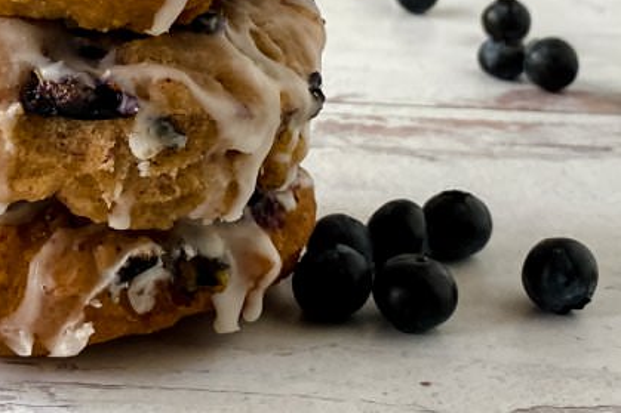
(1) How long is the blueberry cluster at pixel [420, 264]? Report lengths in centimetres. Return JSON.
Solution: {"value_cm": 5.0}
(2) What is the depth value of the blueberry cluster at pixel [420, 264]? Report lengths in centimetres. Return JSON.
Solution: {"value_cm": 39.8}
